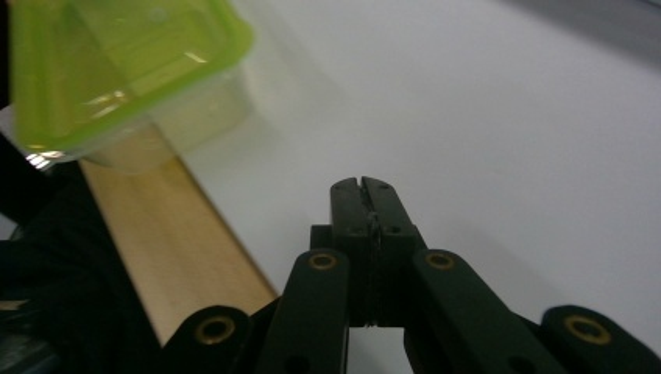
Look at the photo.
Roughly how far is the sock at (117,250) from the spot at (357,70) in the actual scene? I can't see the sock here.
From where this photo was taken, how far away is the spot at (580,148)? 15.7 cm.
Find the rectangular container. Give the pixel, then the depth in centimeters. (117,70), 22.5 cm
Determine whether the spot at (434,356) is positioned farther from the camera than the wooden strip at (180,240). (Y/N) N.
